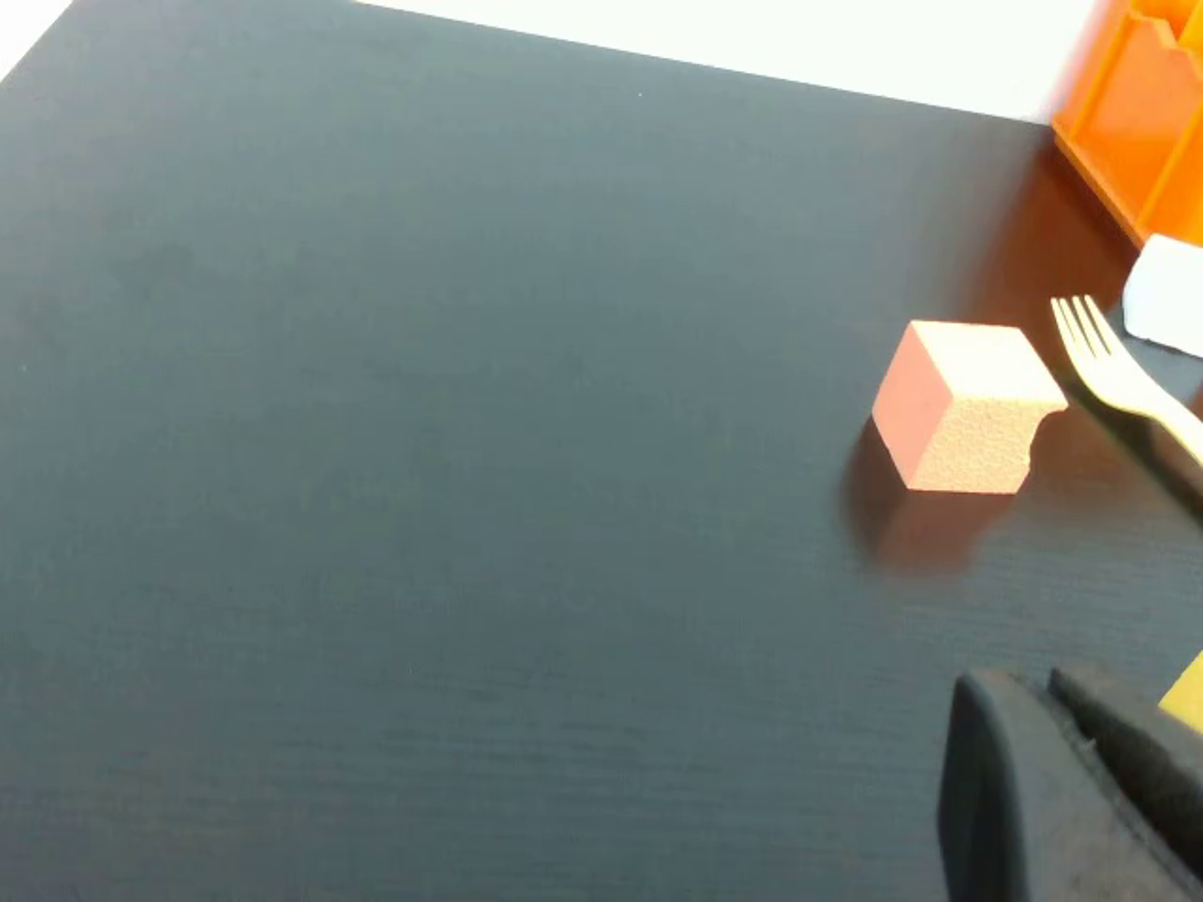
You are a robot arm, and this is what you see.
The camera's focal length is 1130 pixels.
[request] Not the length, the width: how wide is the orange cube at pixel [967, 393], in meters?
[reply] 0.054 m.
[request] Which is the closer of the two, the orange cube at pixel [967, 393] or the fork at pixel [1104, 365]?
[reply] The orange cube.
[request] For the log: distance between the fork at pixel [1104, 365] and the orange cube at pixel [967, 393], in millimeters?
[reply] 124 mm.
